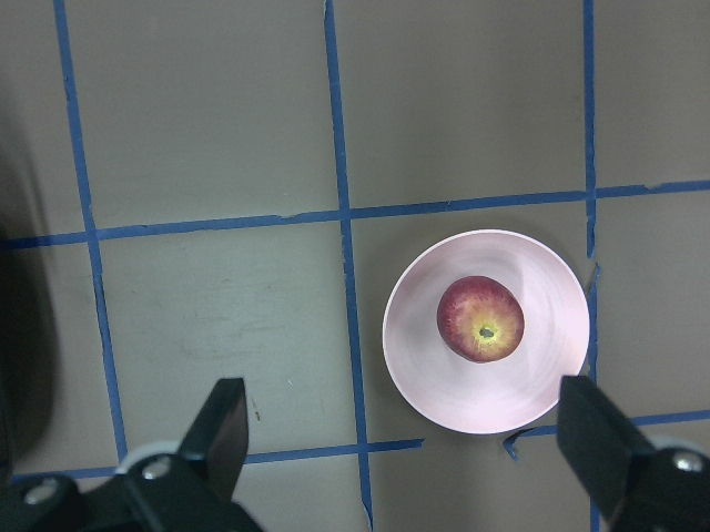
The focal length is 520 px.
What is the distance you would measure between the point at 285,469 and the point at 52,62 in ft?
1.439

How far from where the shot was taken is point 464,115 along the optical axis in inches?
19.08

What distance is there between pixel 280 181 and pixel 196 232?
0.092m

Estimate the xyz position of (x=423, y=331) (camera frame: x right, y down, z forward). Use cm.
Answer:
(5.7, 6.6, 50.3)

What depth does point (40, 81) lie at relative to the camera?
0.462 m

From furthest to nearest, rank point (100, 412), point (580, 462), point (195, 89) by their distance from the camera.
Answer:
1. point (100, 412)
2. point (195, 89)
3. point (580, 462)

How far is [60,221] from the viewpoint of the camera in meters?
0.478

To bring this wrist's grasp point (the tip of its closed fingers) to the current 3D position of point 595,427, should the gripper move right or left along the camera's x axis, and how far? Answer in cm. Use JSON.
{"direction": "right", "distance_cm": 4.2}

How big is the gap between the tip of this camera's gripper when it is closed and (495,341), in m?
0.296

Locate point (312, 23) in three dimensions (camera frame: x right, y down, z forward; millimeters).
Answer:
(-47, -217, 467)

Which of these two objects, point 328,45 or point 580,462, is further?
point 328,45

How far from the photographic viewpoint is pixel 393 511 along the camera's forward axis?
0.532 m

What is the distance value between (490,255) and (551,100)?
15.6 centimetres

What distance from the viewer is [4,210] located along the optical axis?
1.555 feet

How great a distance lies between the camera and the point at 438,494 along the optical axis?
0.532m

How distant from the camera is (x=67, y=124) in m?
0.468

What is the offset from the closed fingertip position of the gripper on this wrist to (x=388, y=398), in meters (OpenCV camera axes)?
(0.013, 0.095, 0.357)

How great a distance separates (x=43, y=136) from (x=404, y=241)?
0.343m

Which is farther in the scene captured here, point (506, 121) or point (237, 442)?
point (506, 121)

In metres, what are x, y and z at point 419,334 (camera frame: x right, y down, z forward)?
(0.054, 0.068, 0.503)

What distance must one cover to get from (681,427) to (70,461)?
2.031 ft

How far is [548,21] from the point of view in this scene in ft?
1.564

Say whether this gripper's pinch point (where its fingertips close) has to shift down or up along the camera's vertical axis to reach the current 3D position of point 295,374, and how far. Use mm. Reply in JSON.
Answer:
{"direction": "down", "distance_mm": 69}

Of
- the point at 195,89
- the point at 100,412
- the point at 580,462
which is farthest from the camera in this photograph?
the point at 100,412

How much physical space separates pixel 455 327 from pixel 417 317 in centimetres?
6.7

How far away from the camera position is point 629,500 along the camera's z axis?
88 mm

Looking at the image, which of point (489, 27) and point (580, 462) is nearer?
point (580, 462)
